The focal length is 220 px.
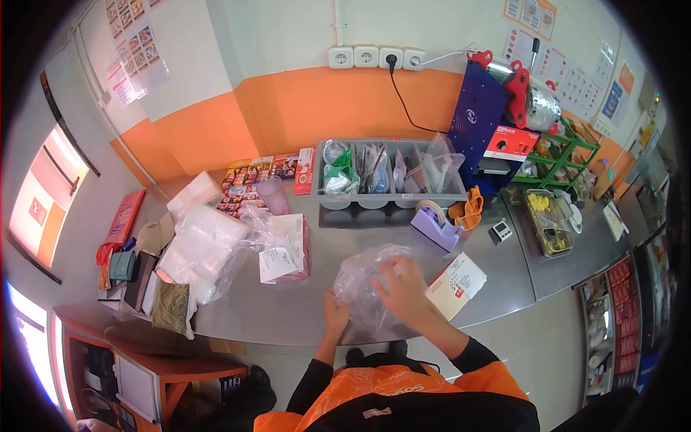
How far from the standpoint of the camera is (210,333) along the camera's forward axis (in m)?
0.605

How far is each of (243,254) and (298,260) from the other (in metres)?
0.219

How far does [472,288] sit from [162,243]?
1.110 meters

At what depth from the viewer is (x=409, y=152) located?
0.797m

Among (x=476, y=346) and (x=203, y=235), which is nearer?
(x=476, y=346)

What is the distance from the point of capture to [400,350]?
1.150 m

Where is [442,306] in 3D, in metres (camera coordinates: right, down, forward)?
(0.250, 0.213, 0.504)

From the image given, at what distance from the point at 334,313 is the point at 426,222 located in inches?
14.98

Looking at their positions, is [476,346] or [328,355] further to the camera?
[328,355]

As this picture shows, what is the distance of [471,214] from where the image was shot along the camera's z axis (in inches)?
26.83

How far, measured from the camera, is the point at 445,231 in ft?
2.055

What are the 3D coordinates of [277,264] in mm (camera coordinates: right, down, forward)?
(-182, 108, 568)

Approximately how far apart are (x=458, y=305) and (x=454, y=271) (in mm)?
97

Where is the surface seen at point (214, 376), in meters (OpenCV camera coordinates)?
(-0.724, 0.844, 0.845)

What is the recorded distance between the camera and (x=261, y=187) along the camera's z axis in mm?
632

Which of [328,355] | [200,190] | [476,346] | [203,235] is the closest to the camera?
[476,346]

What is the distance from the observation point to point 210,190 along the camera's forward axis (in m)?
0.758

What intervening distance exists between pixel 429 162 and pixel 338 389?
2.477 ft

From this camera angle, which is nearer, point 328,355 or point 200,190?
point 328,355

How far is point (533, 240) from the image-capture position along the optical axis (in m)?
0.665

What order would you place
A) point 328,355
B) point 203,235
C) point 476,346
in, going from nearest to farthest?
point 476,346
point 328,355
point 203,235

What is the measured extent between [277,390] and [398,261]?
53.52 inches

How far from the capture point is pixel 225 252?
657mm
